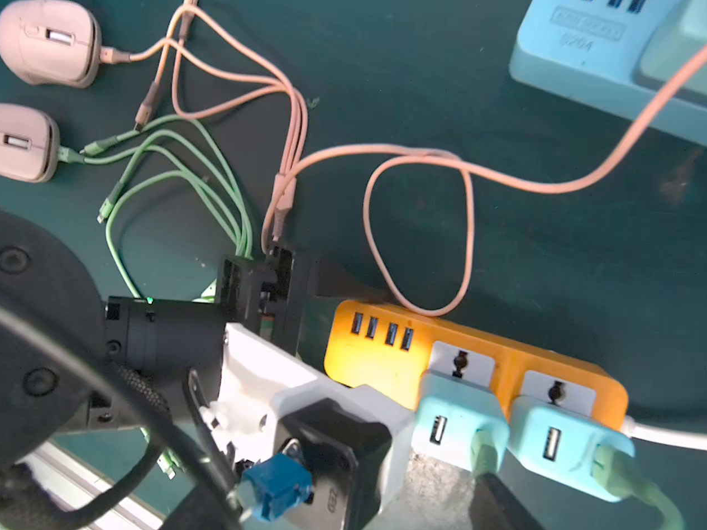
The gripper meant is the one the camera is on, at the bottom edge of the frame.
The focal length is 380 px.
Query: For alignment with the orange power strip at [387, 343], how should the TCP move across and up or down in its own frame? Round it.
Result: 3 cm right / 3 cm down
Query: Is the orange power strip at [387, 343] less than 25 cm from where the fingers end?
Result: yes
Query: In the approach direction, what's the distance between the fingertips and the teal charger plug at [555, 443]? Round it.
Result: 6 cm
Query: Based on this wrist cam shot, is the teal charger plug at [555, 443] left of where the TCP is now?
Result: no
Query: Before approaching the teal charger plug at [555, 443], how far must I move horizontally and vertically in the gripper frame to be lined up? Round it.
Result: 10 cm right / 4 cm down
